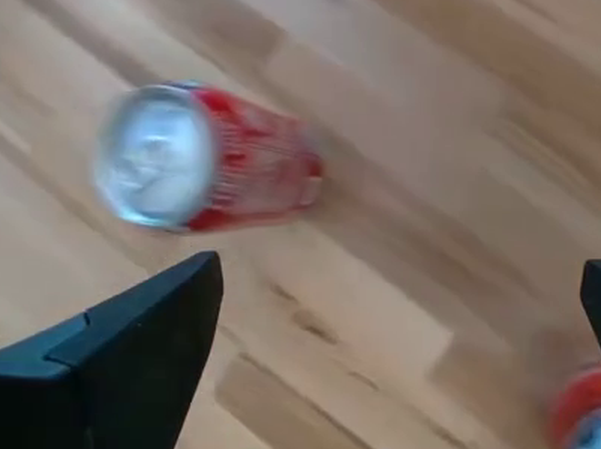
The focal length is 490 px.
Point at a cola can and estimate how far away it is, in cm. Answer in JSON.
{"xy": [203, 156], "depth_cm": 18.7}
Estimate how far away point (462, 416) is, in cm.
28.6
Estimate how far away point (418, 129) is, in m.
0.292
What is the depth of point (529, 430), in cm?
27.8
